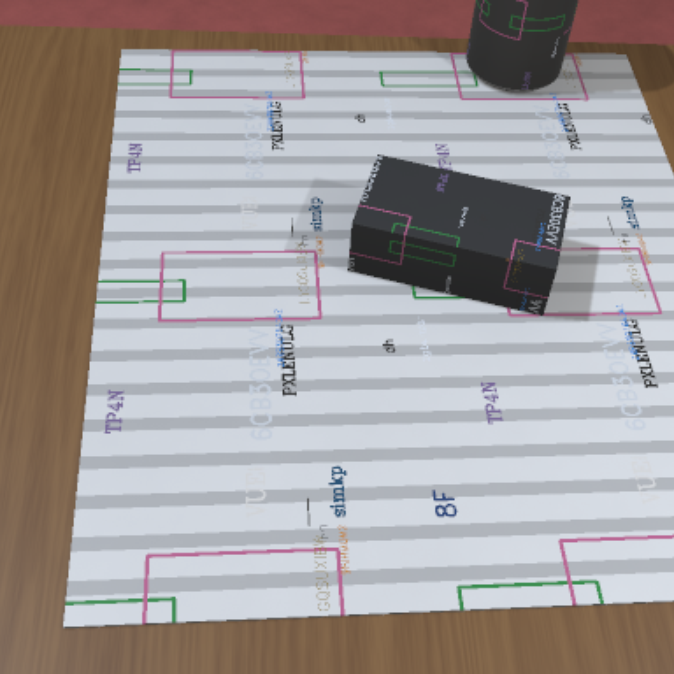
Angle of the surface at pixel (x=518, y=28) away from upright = 0°
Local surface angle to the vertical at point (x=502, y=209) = 90°
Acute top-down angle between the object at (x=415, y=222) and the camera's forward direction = 79°
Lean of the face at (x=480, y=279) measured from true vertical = 0°
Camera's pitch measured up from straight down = 40°
